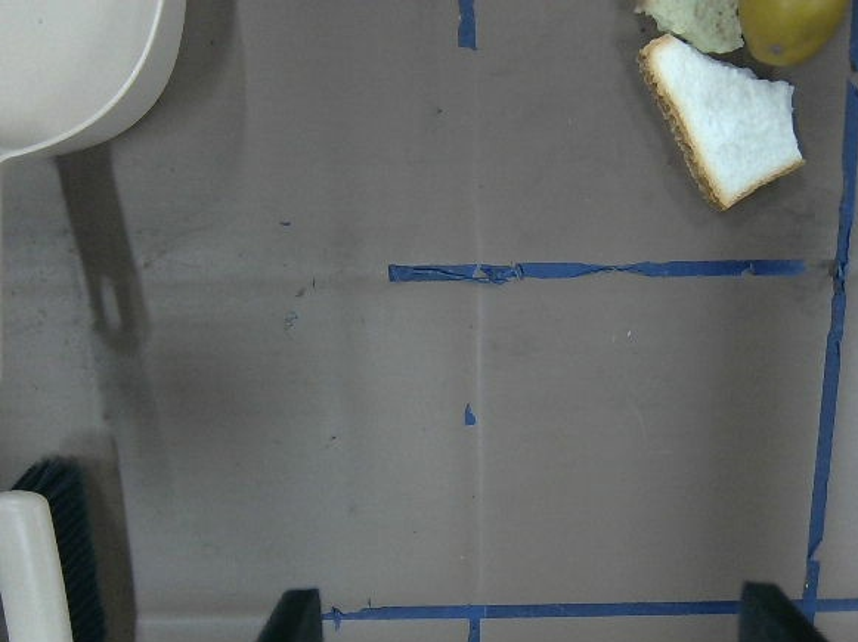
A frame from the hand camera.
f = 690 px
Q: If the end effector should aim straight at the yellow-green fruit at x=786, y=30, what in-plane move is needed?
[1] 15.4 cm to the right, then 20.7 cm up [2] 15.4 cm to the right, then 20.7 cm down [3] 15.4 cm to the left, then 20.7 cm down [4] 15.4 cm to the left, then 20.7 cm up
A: [1]
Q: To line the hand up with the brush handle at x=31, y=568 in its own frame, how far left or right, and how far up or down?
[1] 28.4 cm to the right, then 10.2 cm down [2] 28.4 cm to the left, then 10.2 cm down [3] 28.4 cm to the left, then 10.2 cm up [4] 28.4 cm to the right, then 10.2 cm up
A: [2]
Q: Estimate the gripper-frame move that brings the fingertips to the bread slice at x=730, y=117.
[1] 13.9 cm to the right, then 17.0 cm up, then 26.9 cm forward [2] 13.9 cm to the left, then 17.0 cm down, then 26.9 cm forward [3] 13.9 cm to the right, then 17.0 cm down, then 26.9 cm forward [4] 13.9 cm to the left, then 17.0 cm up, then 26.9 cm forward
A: [1]
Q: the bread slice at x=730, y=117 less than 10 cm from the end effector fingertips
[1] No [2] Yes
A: [1]
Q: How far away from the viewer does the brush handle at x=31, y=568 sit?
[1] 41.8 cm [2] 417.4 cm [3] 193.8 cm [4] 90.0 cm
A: [1]
